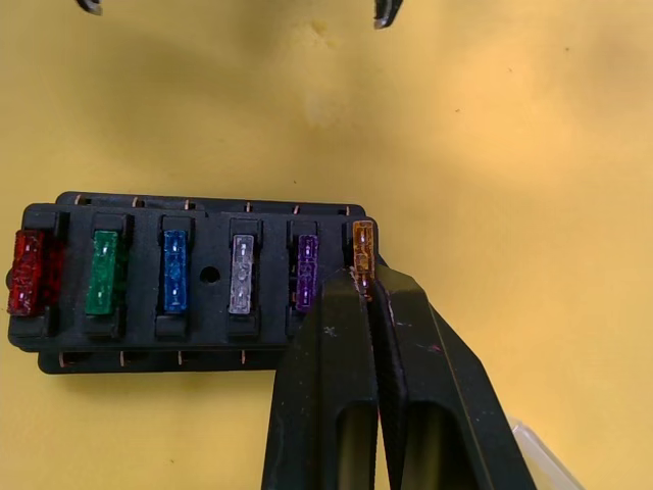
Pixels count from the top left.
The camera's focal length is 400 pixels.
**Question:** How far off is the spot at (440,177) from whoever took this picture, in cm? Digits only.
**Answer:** 15

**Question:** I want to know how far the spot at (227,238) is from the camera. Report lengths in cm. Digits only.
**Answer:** 10

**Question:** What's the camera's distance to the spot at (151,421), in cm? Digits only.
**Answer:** 11

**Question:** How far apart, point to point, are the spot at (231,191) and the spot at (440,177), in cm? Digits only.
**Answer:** 8

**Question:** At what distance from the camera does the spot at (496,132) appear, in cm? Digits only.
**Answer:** 16

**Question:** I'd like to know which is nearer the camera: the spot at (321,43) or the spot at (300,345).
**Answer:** spot at (300,345)

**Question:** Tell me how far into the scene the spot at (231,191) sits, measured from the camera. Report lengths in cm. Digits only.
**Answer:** 13

